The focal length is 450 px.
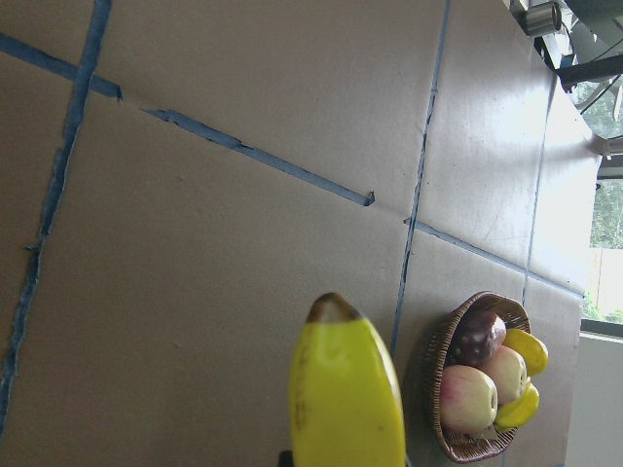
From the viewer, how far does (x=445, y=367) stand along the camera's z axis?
1.944 ft

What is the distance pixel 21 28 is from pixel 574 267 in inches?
44.41

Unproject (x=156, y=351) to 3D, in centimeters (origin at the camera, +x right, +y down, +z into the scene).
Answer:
(-11.3, 8.4, 32.9)

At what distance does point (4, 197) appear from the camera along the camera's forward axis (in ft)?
0.851

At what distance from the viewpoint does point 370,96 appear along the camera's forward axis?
49.3 centimetres

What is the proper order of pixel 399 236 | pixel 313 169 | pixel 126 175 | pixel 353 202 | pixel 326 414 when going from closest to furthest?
pixel 326 414, pixel 126 175, pixel 313 169, pixel 353 202, pixel 399 236

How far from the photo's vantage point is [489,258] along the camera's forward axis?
0.721 meters

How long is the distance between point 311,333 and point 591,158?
1.224m

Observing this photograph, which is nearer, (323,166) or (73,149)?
(73,149)

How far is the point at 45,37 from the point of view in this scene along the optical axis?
271mm

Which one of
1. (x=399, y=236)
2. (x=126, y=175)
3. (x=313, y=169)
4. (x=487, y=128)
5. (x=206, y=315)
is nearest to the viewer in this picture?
(x=126, y=175)

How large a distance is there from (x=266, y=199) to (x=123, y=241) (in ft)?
0.425

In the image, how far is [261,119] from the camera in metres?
0.389

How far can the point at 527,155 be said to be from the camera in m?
0.817

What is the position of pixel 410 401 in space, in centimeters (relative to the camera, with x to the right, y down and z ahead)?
(12.3, 20.8, 56.9)

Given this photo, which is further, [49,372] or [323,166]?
[323,166]

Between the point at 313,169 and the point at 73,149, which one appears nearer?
the point at 73,149

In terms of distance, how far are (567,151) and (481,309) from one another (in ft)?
1.806

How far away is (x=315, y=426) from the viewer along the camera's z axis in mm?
121

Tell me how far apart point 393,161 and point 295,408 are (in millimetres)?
436

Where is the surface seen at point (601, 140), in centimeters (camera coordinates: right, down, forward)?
(74.3, -24.6, 115.9)

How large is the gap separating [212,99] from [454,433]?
50.1cm

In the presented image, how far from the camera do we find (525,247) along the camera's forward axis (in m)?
0.827
